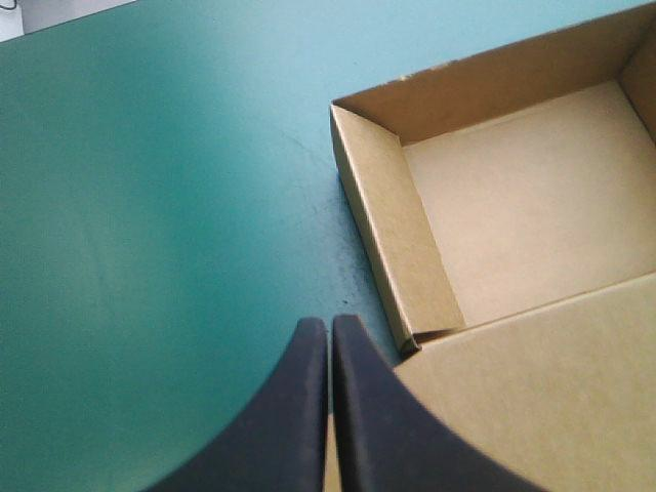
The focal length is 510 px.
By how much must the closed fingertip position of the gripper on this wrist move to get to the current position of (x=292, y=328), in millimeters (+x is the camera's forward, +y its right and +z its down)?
(304, -28, 59)

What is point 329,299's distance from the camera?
0.432 m

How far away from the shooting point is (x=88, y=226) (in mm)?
483

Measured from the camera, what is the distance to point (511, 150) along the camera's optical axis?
468 mm

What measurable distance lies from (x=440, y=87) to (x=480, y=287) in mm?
166

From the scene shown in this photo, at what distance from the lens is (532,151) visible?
1.528 ft

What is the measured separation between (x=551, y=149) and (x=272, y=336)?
0.301m

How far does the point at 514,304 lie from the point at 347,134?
0.646 ft

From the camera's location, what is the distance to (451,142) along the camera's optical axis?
0.478 m

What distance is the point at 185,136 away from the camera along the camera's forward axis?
1.688 feet

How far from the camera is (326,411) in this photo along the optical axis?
99mm

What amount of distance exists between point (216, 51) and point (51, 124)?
0.188 m

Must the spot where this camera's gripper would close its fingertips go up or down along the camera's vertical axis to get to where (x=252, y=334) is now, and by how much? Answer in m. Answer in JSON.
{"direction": "down", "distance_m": 0.064}

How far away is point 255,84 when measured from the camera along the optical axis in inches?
20.93

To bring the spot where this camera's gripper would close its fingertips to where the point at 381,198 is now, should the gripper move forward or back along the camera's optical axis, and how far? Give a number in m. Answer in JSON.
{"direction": "forward", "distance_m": 0.240}

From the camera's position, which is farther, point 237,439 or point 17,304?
point 17,304

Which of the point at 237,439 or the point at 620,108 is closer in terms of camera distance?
the point at 237,439

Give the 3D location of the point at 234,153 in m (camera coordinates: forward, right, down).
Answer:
(0.502, -0.089, -0.067)

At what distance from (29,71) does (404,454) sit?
2.079 ft

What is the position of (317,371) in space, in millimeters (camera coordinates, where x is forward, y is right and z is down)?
(90, -1, 27)

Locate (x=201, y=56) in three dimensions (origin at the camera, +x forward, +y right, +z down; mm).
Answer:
(552, -133, -178)

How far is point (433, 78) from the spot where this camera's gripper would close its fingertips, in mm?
306

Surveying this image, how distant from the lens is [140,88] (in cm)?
54.3

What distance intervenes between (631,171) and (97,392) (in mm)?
490

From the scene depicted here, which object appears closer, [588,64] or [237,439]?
[237,439]
